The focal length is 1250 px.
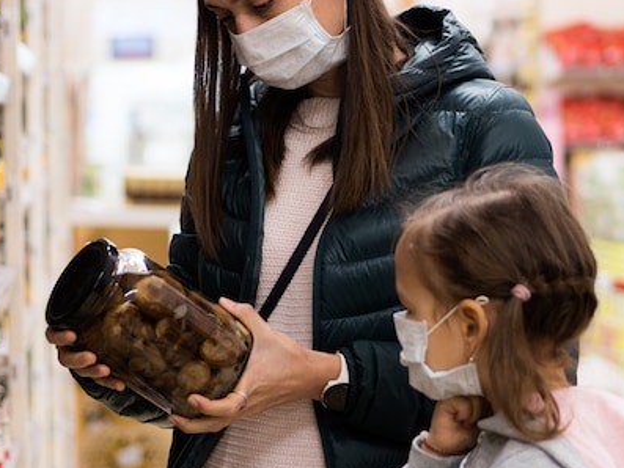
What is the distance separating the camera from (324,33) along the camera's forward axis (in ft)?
6.17

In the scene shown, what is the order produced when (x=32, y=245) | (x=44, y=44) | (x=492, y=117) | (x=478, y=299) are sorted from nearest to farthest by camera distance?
(x=478, y=299)
(x=492, y=117)
(x=32, y=245)
(x=44, y=44)

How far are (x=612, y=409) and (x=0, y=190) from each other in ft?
6.06

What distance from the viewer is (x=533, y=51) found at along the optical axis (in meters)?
7.14

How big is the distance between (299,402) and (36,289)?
2.17 m

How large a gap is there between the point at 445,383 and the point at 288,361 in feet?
0.90

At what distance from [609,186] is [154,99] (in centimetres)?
619

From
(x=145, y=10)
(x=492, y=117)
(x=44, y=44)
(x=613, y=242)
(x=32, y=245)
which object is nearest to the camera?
(x=492, y=117)

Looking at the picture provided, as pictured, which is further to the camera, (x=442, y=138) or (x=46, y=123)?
(x=46, y=123)

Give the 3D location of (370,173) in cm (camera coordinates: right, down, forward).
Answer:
(8, -9, 178)

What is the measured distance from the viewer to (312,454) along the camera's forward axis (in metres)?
1.81

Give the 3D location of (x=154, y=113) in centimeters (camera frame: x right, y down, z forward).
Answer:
(-145, -111, 1152)

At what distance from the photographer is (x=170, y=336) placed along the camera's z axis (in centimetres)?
166

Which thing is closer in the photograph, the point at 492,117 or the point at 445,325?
the point at 445,325

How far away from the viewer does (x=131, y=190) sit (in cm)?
637

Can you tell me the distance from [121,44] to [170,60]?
50 cm

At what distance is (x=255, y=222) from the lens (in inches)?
72.4

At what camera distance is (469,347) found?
1.49 metres

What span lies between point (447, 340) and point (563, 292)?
146mm

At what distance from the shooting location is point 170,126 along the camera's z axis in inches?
450

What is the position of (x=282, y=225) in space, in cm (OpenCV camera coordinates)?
(-4, -1, 185)

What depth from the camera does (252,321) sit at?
170cm
